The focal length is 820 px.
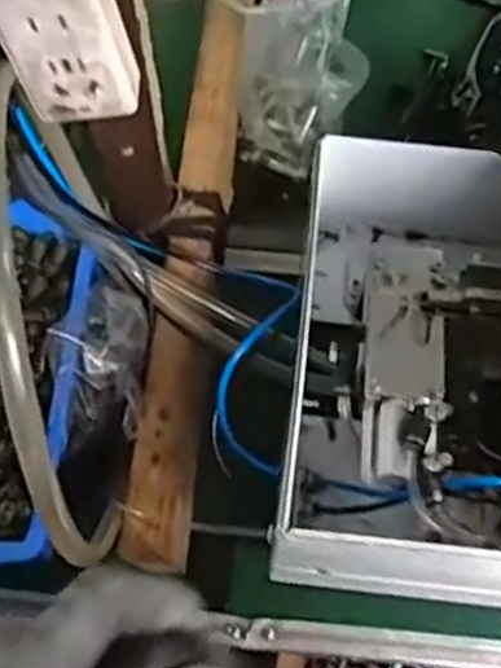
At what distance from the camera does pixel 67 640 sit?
10.56 inches

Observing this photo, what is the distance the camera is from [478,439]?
1.466ft

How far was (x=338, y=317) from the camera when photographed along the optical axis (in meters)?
0.528

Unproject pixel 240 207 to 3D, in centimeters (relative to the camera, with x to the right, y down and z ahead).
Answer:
(-0.8, -10.3, 66.1)

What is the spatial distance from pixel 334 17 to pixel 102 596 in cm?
43.2

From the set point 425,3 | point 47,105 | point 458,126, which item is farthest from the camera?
point 425,3

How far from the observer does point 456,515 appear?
1.417 ft

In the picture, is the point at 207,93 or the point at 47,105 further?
the point at 207,93

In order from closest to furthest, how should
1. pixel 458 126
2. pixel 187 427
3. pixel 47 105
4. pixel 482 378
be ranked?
pixel 47 105 → pixel 482 378 → pixel 187 427 → pixel 458 126

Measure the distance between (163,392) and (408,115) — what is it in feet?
1.091

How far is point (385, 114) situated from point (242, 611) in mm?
424

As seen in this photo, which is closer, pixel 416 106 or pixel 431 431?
pixel 431 431

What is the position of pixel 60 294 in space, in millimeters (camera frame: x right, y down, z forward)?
(-130, -27, 563)

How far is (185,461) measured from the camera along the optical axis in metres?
0.516

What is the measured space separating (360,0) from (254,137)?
210 mm

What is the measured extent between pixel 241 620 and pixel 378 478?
18.5 centimetres

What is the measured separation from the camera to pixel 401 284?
44.1 cm

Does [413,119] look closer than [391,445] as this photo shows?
No

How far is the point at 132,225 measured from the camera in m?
0.561

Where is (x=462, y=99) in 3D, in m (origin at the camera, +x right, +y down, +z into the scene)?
(0.179, -0.198, 0.673)

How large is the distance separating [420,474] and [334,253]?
0.195m

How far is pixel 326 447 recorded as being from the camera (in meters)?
0.505

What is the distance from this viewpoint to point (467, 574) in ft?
1.794
